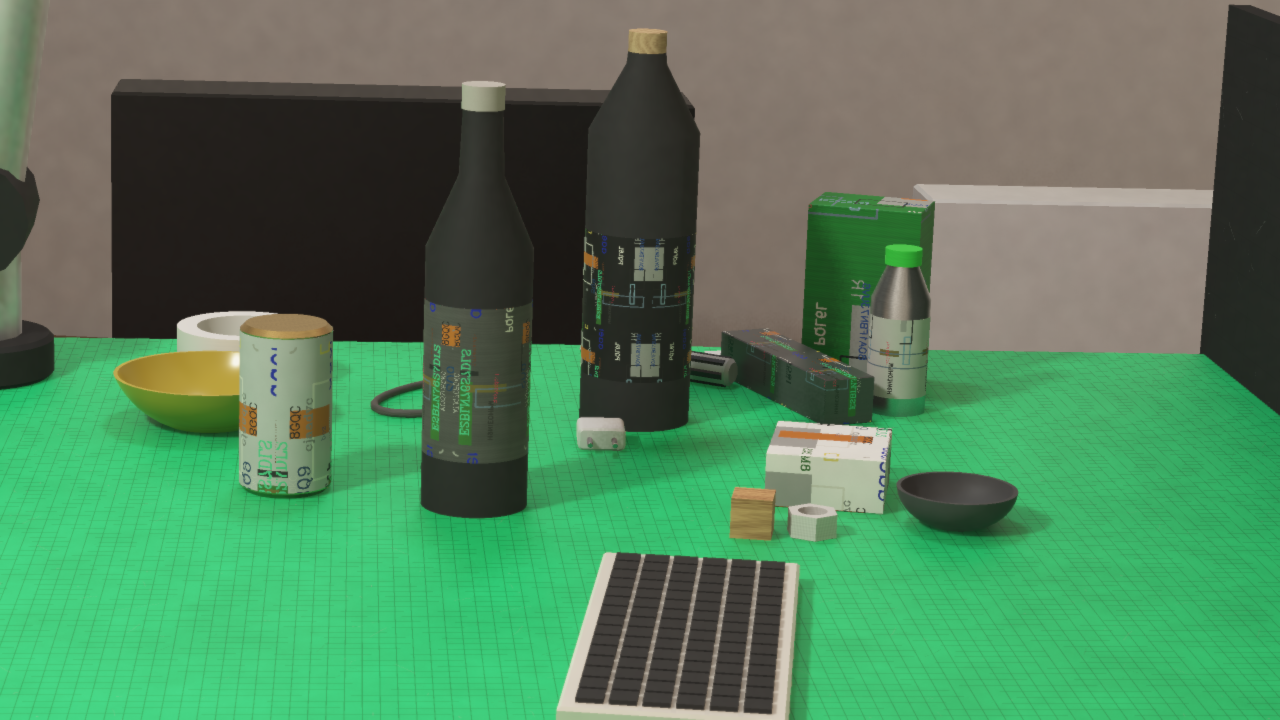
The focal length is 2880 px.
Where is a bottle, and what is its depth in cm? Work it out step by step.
Pixel: (899, 334)
Opposite edges: (894, 416), (904, 245)
Size in pixels = sqrt((904 - 894)**2 + (416 - 245)**2) = 171 px
Actual size ~ 14.0 cm
Depth = focal length * actual size / size in pixels = 2880 * 14.0 / 171 = 235.8 cm
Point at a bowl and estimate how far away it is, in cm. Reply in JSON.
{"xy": [185, 378], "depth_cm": 230.0}
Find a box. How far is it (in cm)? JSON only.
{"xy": [800, 377], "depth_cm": 233.8}
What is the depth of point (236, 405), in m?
2.185
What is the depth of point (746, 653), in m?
1.718
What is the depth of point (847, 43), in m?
5.119
